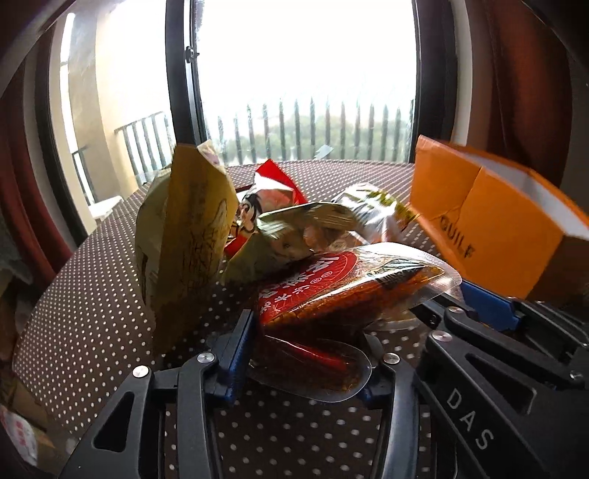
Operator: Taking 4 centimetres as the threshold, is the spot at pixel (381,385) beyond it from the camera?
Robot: Yes.
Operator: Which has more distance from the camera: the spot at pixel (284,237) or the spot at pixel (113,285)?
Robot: The spot at pixel (113,285), I'd say.
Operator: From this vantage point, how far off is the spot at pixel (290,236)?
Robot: It's roughly 13.1 centimetres from the lens.
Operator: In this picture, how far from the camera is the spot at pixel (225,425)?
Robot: Around 12.3 centimetres.
